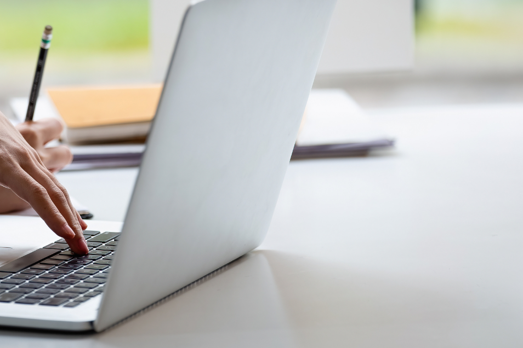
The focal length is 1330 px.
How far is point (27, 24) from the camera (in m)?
1.57
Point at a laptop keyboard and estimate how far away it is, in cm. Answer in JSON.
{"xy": [47, 274], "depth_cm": 87.7}
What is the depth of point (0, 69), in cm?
158.0
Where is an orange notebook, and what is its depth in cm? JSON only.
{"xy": [106, 104], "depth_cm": 136.0}
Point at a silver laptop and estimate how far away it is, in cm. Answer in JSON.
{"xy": [171, 187], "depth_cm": 81.2}
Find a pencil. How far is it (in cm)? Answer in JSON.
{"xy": [39, 72], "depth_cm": 116.4}
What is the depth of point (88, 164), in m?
1.26
